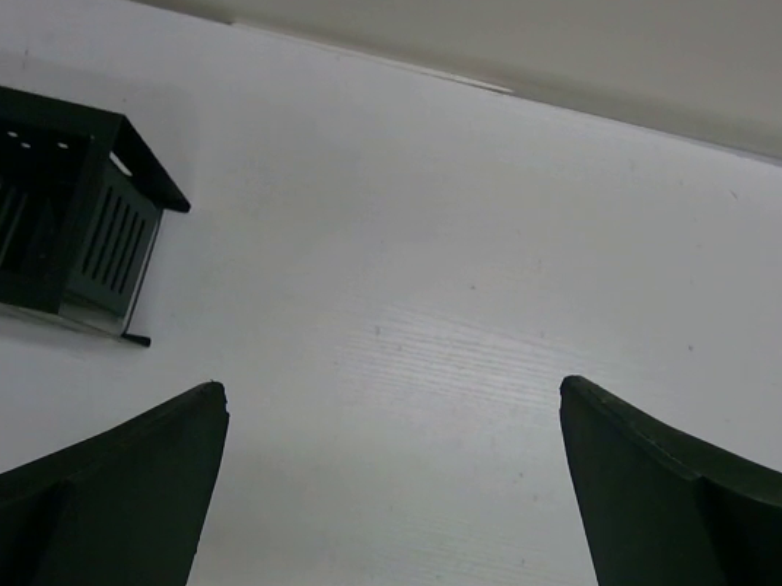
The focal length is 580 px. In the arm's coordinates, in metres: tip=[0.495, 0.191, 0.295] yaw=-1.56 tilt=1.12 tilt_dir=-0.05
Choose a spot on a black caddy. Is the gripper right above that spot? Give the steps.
Black caddy: at (45, 204)
Spot straight below the gripper: (363, 436)
Offset right in the picture ≈ -0.212 m
Offset up in the picture ≈ 0.150 m
Picture right, in the arm's axes = (cos(yaw), sin(yaw)) = (cos(-1.56), sin(-1.56)) = (0.011, -1.000)
Picture up, in the arm's axes = (-sin(yaw), cos(yaw)) = (1.000, 0.011)
Move = offset right * picture right + offset up * picture up = -0.212 * (0.011, -1.000) + 0.150 * (1.000, 0.011) = (0.148, 0.214) m
Target = tip + move = (0.495, 0.191) + (0.148, 0.214) = (0.643, 0.405) m
Length of the move = sqrt(0.148^2 + 0.214^2) = 0.260 m
Lined up (within 0.02 m)? 0.260 >= 0.02, so no
